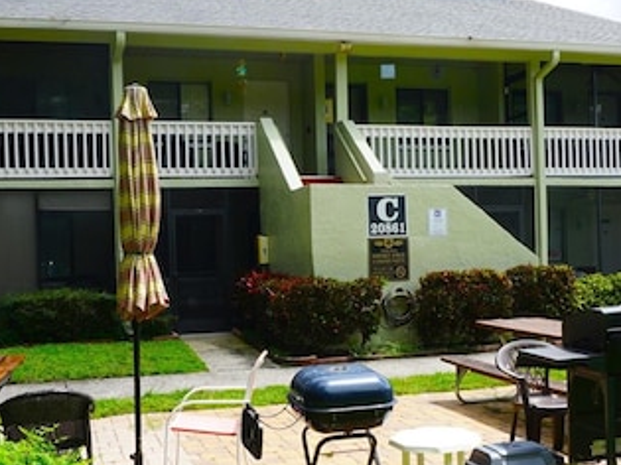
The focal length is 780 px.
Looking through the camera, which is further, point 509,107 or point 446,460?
point 509,107

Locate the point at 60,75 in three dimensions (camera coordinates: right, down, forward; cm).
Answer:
(-531, -331, 1682)

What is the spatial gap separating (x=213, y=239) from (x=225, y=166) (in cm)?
153

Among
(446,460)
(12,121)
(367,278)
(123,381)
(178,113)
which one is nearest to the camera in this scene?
(446,460)

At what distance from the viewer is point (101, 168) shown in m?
15.5

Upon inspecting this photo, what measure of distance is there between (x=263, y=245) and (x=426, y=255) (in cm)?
369

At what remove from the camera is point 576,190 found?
1880 cm

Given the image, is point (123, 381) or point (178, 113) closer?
point (123, 381)

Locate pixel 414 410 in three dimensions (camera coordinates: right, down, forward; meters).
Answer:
(1.15, 1.96, 8.51)

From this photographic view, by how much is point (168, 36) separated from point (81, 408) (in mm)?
11860

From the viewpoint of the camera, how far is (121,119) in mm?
5623

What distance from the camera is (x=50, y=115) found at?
55.4ft

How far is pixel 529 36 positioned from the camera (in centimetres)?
1770

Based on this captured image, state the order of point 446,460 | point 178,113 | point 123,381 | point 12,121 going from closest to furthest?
point 446,460 < point 123,381 < point 12,121 < point 178,113

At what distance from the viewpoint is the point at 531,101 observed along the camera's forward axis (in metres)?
17.8

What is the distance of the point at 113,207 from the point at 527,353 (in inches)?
442

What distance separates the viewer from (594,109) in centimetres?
1891

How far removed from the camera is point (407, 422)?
793 centimetres

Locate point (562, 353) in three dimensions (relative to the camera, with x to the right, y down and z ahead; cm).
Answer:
(180, 87, 556)

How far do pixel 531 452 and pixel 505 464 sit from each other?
253 millimetres

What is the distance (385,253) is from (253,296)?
2.55 m

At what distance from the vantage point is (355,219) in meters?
12.9

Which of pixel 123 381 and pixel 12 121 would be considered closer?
pixel 123 381
